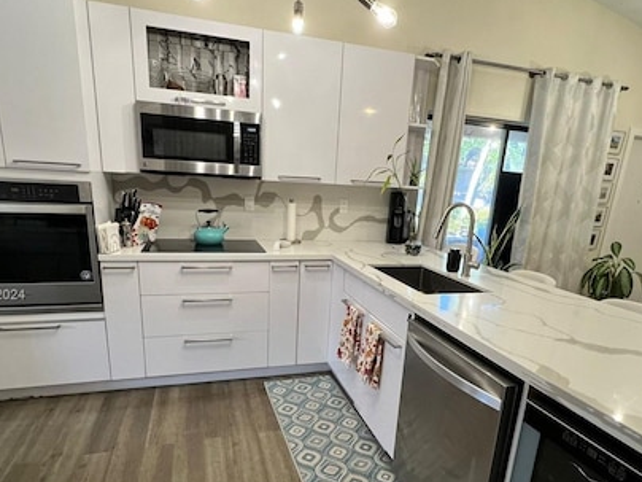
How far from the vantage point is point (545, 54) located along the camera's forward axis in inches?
139

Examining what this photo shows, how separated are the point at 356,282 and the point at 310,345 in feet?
2.37

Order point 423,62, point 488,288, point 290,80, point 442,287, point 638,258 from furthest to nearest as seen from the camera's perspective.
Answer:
point 638,258, point 423,62, point 290,80, point 442,287, point 488,288

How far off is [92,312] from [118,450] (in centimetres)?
81

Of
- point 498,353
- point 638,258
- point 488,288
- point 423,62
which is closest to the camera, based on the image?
point 498,353

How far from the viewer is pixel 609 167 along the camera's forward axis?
4.01m

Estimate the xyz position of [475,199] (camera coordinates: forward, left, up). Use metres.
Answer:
(3.71, -1.41, 0.34)

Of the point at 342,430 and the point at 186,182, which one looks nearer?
the point at 342,430

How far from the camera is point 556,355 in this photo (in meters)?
1.09

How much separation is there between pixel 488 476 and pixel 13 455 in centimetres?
214

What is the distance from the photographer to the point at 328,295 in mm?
2674

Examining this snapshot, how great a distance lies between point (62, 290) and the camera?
226 cm

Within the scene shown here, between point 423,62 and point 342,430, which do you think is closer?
point 342,430

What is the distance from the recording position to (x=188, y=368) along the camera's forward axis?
2.51 metres

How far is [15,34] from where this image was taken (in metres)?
2.13

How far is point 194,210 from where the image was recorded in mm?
2925

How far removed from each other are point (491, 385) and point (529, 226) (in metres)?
2.84

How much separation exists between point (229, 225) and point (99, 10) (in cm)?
137

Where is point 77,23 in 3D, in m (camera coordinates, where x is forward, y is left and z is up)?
(2.22, 1.21, 1.06)

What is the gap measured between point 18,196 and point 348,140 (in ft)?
6.27

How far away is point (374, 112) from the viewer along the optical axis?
2845mm

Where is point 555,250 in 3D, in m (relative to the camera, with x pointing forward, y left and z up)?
(3.68, -2.16, -0.11)

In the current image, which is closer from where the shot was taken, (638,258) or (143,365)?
(143,365)
